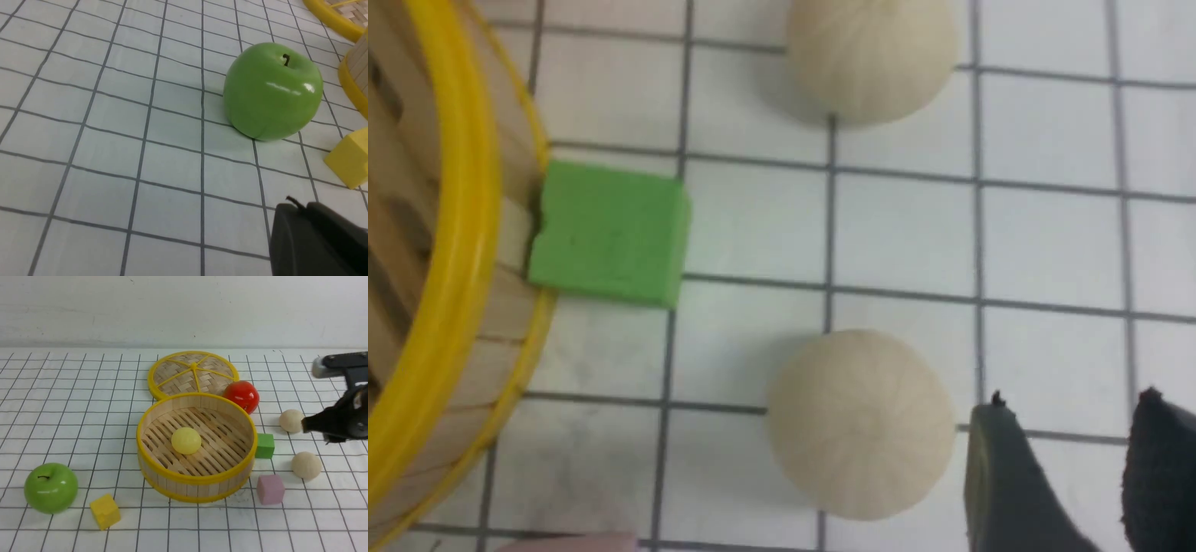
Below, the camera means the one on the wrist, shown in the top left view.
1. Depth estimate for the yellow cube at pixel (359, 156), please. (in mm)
294 mm
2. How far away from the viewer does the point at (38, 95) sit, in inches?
10.6 in
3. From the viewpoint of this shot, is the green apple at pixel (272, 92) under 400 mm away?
Yes
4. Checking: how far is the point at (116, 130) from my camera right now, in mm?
269 mm
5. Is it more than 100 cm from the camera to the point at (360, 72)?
No
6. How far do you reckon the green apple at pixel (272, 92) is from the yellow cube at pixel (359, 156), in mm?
96 mm
